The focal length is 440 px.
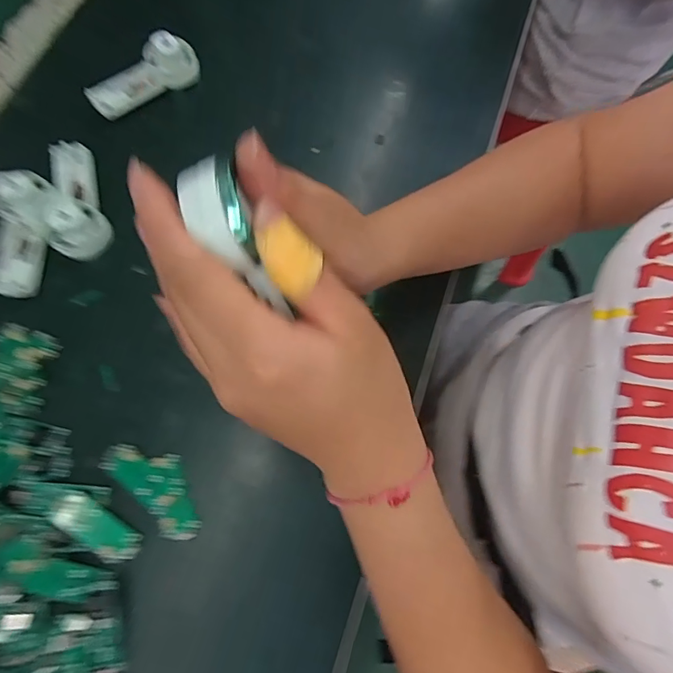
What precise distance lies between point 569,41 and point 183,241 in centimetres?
68.6

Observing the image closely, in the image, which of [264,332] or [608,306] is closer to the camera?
[264,332]

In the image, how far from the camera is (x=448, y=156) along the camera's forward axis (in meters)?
0.391

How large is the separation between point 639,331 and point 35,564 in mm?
330

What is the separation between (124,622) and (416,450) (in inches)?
8.17

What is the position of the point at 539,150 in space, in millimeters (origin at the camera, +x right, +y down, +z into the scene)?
(137, -125, 299)

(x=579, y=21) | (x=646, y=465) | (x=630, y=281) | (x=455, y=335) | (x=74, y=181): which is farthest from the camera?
(x=579, y=21)

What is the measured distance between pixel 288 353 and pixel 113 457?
0.650 ft

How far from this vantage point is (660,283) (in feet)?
0.624

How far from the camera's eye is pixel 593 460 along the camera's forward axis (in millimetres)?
191

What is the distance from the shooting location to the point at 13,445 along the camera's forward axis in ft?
0.917

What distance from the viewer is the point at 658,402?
0.174m

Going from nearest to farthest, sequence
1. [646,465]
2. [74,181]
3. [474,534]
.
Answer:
[646,465] → [74,181] → [474,534]

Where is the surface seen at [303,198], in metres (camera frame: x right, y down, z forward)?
(-0.013, -0.054, 0.175)

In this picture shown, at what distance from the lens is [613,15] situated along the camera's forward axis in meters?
0.570

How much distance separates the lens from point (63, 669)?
9.43 inches

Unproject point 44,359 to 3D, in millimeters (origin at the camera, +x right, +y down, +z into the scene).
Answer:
(-197, 16, 299)

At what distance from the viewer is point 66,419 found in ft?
0.963

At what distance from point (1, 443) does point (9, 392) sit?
0.032m

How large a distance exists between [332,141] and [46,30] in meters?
0.278

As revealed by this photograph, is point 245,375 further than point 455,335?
No

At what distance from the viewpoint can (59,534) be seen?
262 millimetres
